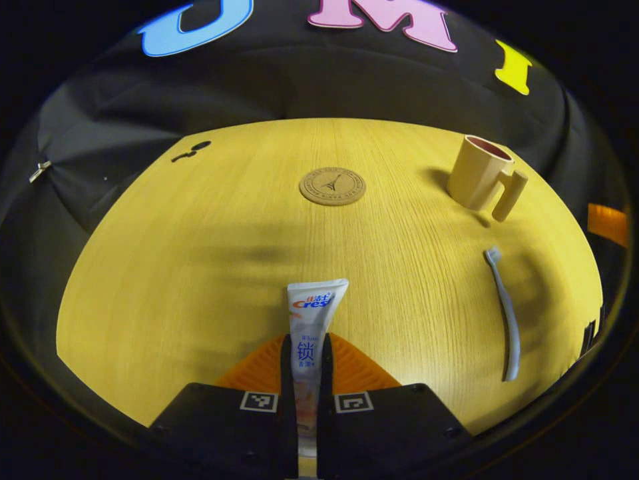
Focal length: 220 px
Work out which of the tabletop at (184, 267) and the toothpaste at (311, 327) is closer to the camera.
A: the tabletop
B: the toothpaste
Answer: B: the toothpaste
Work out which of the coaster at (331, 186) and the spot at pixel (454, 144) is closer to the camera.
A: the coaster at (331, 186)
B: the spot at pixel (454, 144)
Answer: A: the coaster at (331, 186)
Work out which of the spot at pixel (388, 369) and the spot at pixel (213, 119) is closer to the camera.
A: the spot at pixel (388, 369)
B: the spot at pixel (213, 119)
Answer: A: the spot at pixel (388, 369)
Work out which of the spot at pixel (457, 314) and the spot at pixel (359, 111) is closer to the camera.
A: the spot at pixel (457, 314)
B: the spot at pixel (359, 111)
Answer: A: the spot at pixel (457, 314)
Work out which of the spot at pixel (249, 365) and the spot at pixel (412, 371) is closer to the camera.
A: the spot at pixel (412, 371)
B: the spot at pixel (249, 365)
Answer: B: the spot at pixel (249, 365)
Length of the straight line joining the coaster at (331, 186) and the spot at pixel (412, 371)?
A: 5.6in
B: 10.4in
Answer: B: 10.4in
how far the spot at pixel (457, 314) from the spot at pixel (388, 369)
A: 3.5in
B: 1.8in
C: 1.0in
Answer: A: 3.5in
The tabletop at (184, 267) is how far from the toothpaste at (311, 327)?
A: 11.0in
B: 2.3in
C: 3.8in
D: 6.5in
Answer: D: 6.5in
